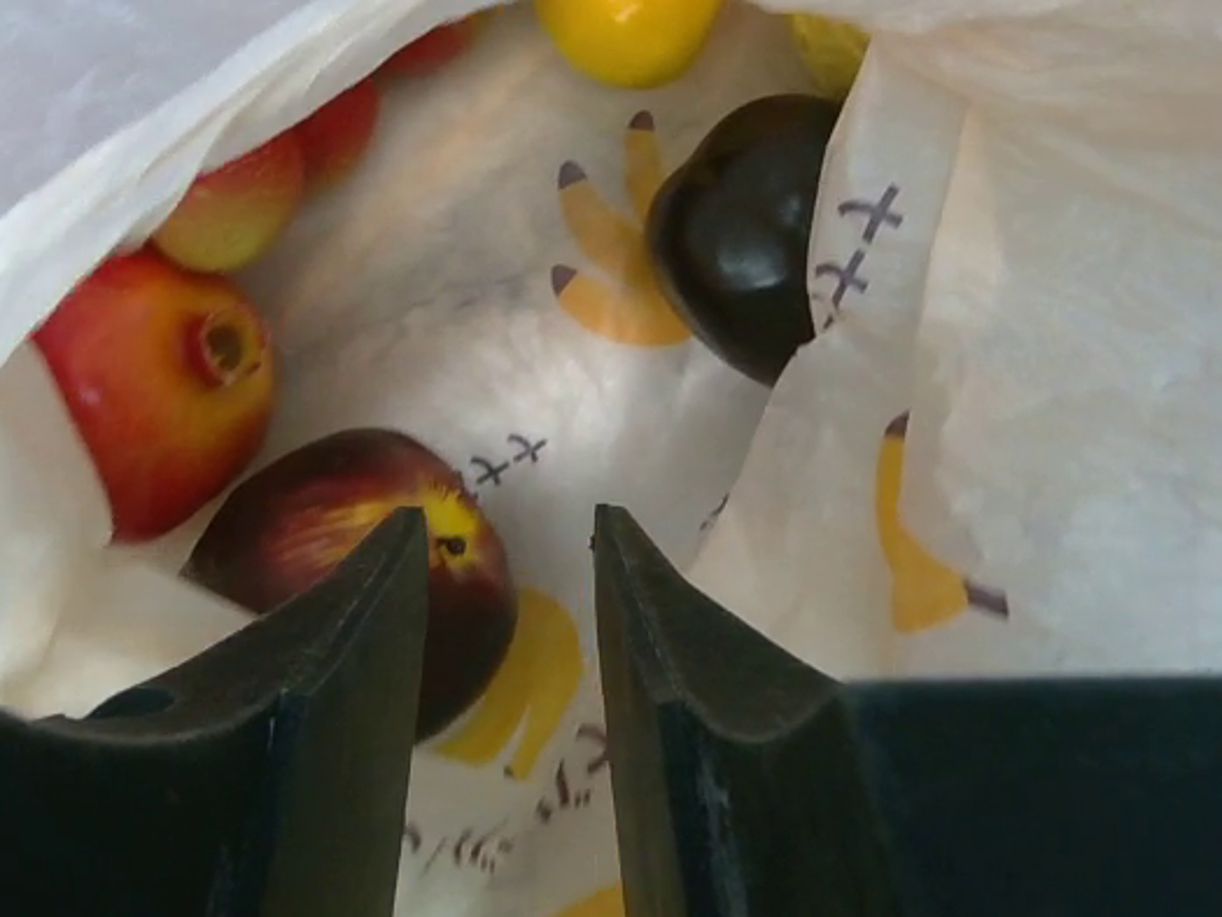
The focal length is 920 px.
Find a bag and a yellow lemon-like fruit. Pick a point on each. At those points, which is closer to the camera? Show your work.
Bag: pixel (1015, 470), depth ≈ 13.2 cm
Yellow lemon-like fruit: pixel (630, 31), depth ≈ 20.0 cm
Compare the depths: 13.2 < 20.0
Closer to the camera: bag
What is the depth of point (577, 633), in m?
0.253
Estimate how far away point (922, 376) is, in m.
0.141
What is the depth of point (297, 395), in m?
0.256
